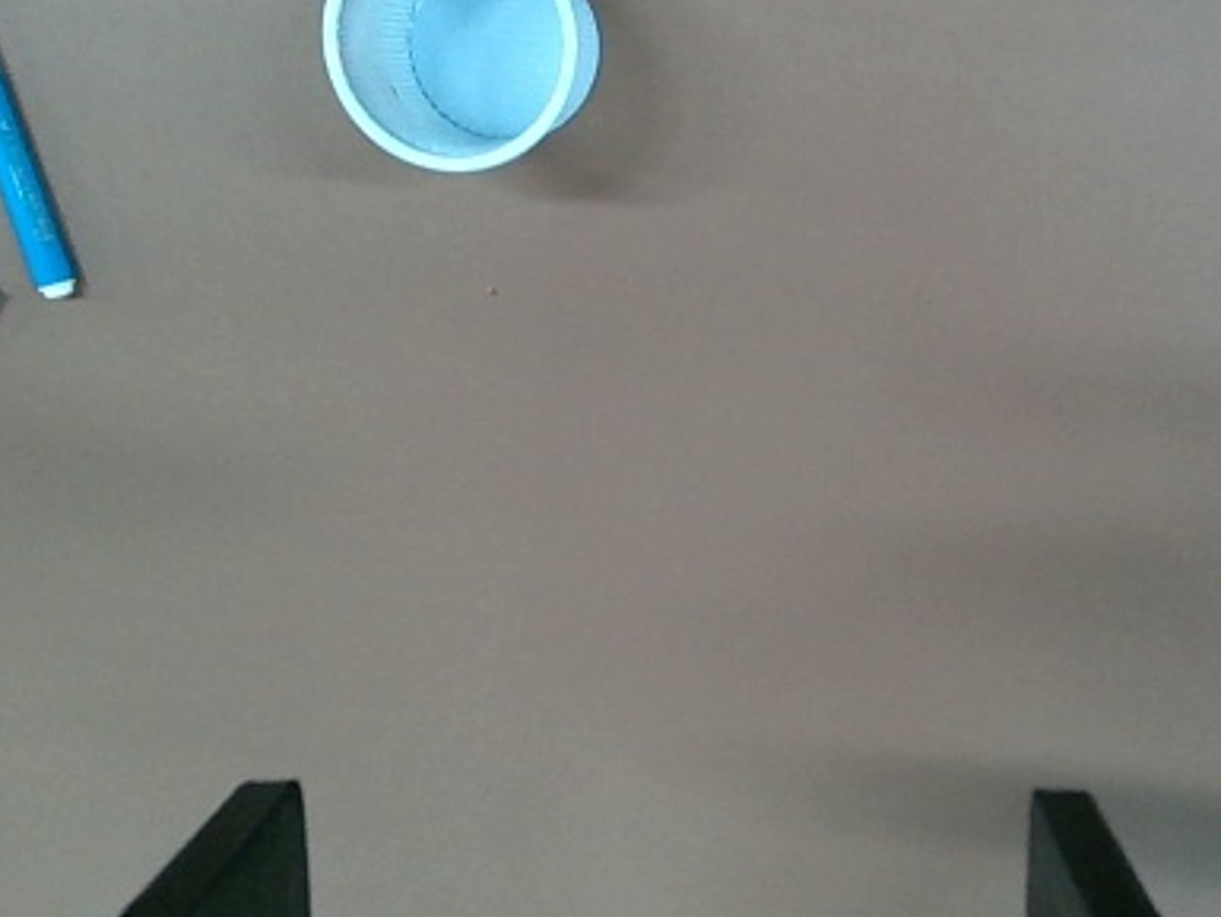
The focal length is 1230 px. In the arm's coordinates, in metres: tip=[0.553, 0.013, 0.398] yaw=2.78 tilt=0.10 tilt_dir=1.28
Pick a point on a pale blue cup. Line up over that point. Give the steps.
Pale blue cup: at (461, 36)
Spot straight below the gripper: (722, 312)
Gap right in the picture ≈ -0.108 m
Gap up in the picture ≈ 0.122 m
Picture right, in the arm's axes = (cos(yaw), sin(yaw)) = (cos(2.78), sin(2.78)) = (-0.935, 0.354)
Picture up, in the arm's axes = (-sin(yaw), cos(yaw)) = (-0.354, -0.935)
Move = gap right × picture right + gap up × picture up = -0.108 × (-0.935, 0.354) + 0.122 × (-0.354, -0.935) = (0.058, -0.152) m
Target = tip + move = (0.553, 0.013) + (0.058, -0.152) = (0.611, -0.139) m
Length of the move = √(0.058² + (-0.152)²) = 0.163 m
Lined up before moving (within 0.02 m)? 0.163 ≥ 0.02, so no
